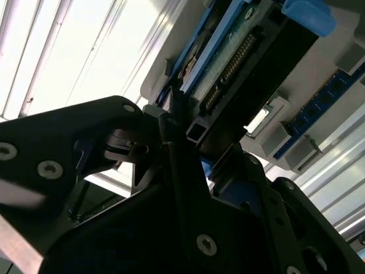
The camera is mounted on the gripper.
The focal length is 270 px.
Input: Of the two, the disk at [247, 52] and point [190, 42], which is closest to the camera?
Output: the disk at [247, 52]
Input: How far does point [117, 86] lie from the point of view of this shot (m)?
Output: approx. 0.273 m
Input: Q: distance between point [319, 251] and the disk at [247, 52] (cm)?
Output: approx. 7.8 cm
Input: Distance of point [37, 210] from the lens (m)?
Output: approx. 0.063 m
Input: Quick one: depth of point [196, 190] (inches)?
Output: approx. 3.2 in
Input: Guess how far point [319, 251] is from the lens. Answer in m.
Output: approx. 0.093 m
